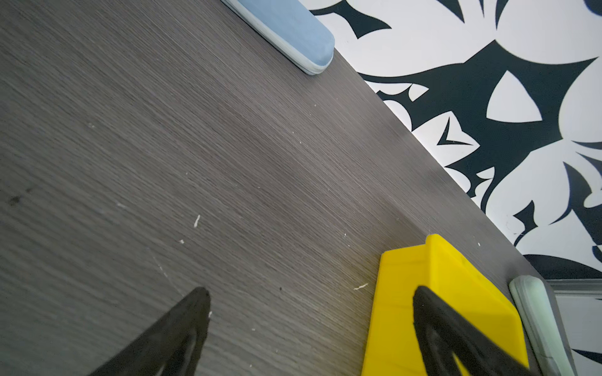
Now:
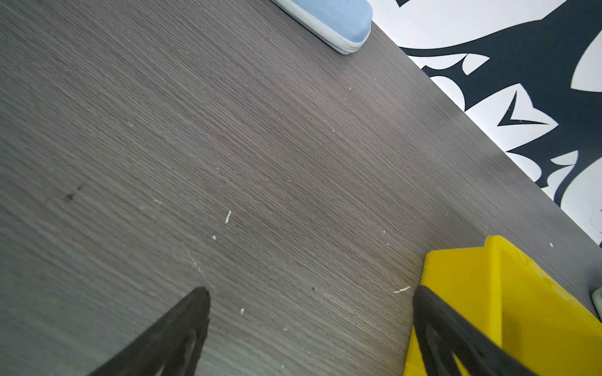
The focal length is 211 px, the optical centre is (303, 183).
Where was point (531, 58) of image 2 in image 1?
[458, 92]
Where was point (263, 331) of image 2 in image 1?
[232, 333]
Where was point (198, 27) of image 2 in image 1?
[169, 36]
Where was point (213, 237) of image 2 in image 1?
[181, 241]
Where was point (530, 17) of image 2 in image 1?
[456, 60]
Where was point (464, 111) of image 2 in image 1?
[411, 131]
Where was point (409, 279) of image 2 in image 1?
[367, 277]
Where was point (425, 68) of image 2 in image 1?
[379, 92]
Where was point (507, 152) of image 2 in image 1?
[445, 167]
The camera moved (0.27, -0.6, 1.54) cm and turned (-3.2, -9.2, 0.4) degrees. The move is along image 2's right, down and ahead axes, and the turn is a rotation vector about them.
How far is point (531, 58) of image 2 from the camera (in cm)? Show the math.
In image 1: (458, 92)
Lens distortion: small, but non-square pixels can throw off triangulation
Depth by eye ≈ 33.2 cm
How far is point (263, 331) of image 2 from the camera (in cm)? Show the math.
In image 1: (232, 333)
Lens distortion: small, but non-square pixels can throw off triangulation
Depth by eye ≈ 15.9 cm
